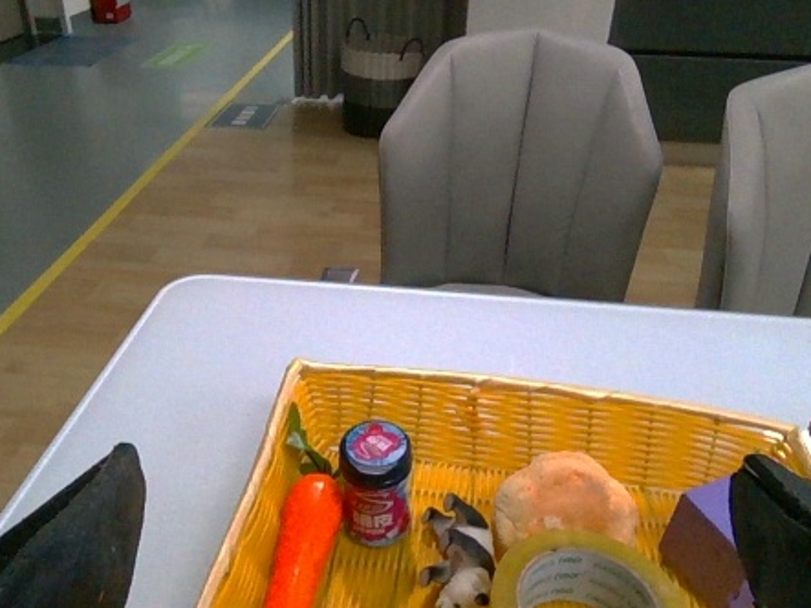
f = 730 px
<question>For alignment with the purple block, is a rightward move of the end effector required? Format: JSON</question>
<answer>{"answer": true}</answer>
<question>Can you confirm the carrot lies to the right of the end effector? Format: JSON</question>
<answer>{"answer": false}</answer>
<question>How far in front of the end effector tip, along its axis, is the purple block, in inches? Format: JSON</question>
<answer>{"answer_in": 9.6}</answer>
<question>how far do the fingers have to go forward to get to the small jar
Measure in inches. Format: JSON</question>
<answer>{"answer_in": 11.0}</answer>
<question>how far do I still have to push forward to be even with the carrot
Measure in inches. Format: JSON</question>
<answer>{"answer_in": 10.9}</answer>
